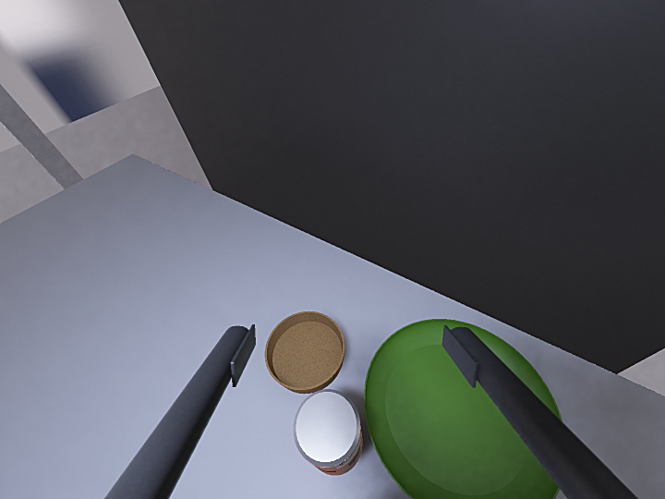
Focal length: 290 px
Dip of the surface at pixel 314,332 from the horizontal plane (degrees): 0
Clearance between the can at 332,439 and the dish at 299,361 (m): 0.028
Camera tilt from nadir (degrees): 42
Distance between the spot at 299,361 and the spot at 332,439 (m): 0.170
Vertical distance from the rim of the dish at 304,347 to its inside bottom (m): 0.025
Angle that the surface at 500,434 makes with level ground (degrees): 0
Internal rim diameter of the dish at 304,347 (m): 0.120
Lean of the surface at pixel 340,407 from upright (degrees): 90
